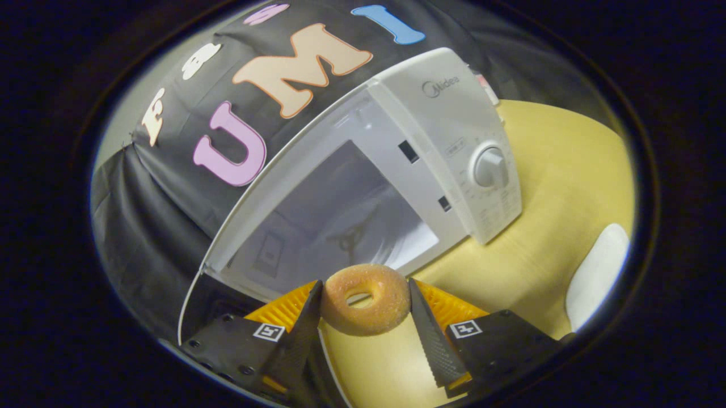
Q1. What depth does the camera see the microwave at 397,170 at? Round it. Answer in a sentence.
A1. The distance from the camera to the microwave at 397,170 is 15 centimetres.

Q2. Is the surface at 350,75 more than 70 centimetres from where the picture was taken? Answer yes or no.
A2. no

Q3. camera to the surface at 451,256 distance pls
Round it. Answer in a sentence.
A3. Along the camera's viewing axis, the surface at 451,256 is 23 centimetres out.

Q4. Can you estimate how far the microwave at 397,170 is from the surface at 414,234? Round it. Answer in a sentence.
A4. The distance of the surface at 414,234 from the microwave at 397,170 is about 13 centimetres.

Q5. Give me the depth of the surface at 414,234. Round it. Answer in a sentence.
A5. The picture puts the surface at 414,234 at a depth of 24 centimetres.

